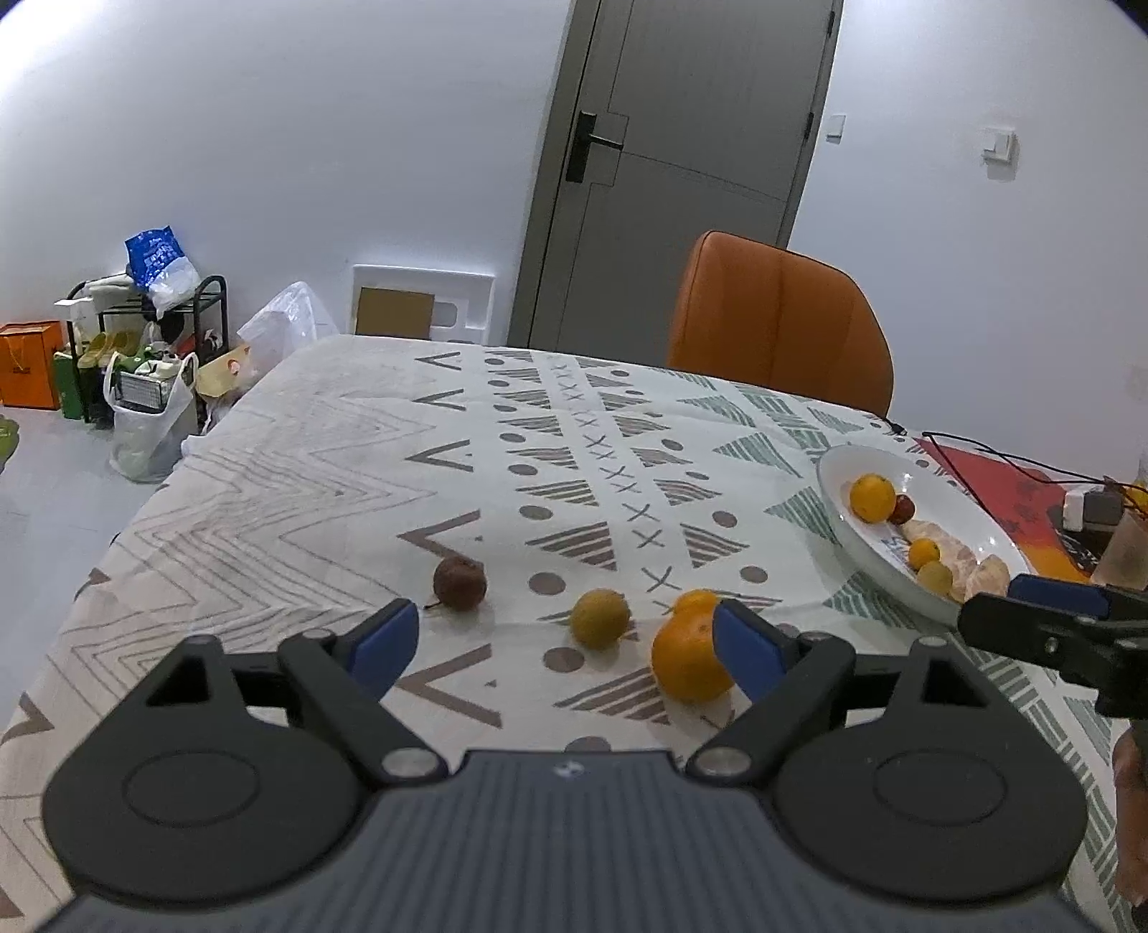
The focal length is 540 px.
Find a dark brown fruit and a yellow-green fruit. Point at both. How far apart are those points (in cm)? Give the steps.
Dark brown fruit: at (460, 583), depth ≈ 22.8 cm
Yellow-green fruit: at (600, 618), depth ≈ 22.7 cm
Offset in the image plane ≈ 6.3 cm
Depth offset = 22.8 - 22.7 = 0.1 cm
Distance = sqrt(offset in the image plane^2 + depth offset^2) = sqrt(6.3^2 + 0.1^2) = 6.3 cm
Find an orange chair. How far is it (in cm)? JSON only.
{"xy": [779, 320], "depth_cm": 83.0}
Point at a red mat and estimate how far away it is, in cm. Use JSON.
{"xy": [1005, 489], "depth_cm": 54.6}
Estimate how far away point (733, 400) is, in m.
0.524
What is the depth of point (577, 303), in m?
1.673
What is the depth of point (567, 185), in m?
1.460
